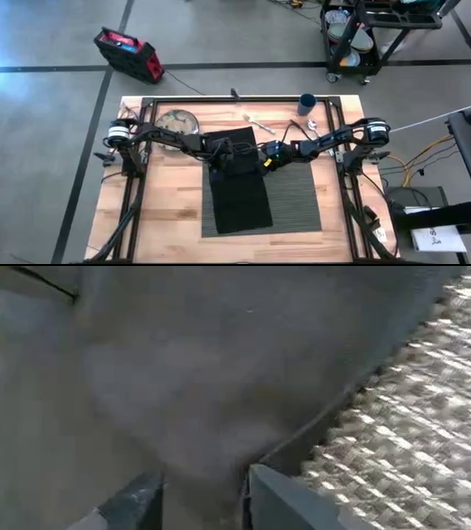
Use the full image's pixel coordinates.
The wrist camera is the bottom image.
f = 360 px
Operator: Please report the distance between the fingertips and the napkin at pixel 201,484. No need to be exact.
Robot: 2 centimeters
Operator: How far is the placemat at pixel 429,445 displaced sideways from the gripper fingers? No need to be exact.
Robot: 5 centimeters right
